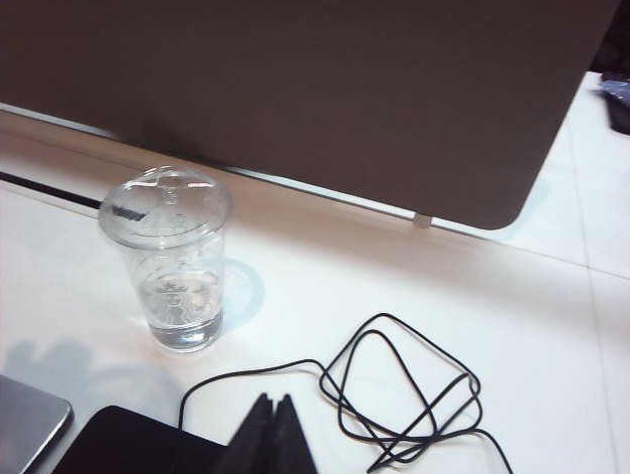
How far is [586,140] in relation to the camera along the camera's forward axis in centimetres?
79.2

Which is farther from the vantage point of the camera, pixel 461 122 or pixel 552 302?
pixel 552 302

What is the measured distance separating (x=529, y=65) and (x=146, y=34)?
407 mm

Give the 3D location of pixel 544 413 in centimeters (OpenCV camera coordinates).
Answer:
(20.0, 15.3, 39.8)

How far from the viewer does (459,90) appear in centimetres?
44.0

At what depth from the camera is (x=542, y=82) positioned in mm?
410

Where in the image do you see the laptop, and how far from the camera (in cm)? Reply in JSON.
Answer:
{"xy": [19, 418], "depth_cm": 34.3}

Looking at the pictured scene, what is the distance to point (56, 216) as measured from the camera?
1.797 ft

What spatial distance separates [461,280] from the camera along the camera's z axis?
0.514m

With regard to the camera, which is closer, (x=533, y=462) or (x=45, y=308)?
(x=533, y=462)

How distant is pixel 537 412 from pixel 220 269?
301 mm

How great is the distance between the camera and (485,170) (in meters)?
0.489

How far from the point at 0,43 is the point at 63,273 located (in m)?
0.363

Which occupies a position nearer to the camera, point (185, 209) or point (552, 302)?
point (185, 209)

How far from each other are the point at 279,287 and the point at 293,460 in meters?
0.410

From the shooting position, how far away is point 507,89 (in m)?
0.424

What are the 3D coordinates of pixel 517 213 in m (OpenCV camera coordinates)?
(0.229, -0.026, 0.515)

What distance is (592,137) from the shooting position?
0.803m
